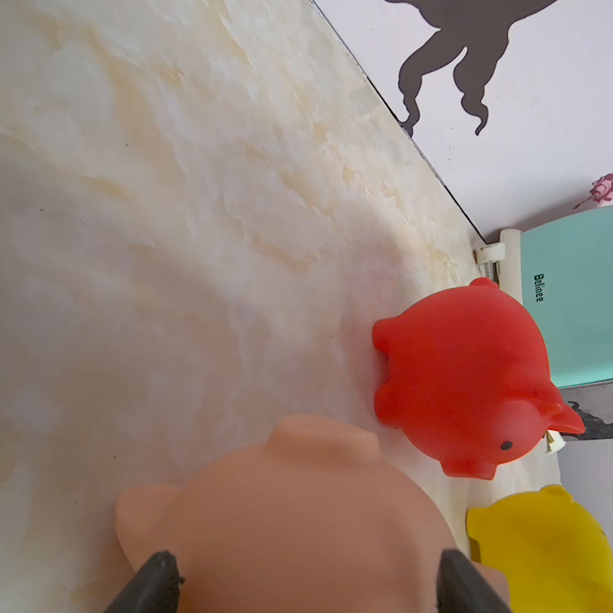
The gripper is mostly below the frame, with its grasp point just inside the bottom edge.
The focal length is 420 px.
### Forward gap along the approach axis between gripper tips and the red piggy bank at (x=467, y=395)?
14.0 centimetres

### If the hand keeps moving straight where it points, how far until the fingertips are level with the yellow piggy bank at (x=542, y=539)?
16.6 centimetres

### How big is the sideways gap from the hand to the red piggy bank at (x=467, y=395), and which way?
right: 9.6 centimetres

### How far must I translate sideways so my jaws align with the yellow piggy bank at (x=542, y=539)?
right: 19.0 centimetres

